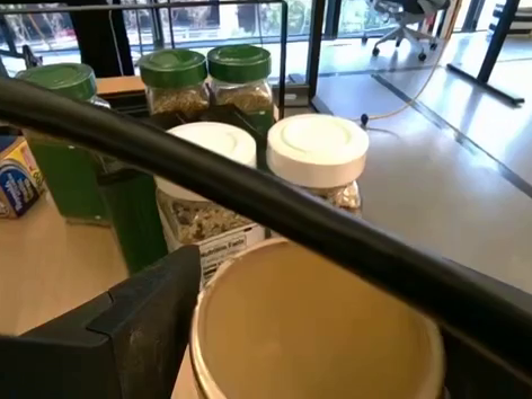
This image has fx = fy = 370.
where is the lid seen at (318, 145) relative to the camera? answer as x, y, z in cm, using x forward, y left, z up.
(15.6, -2.2, 2.2)
pos of the white-lidded spice jar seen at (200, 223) relative to cam, x forward, y left, z up, in cm
(15.0, 2.8, -1.1)
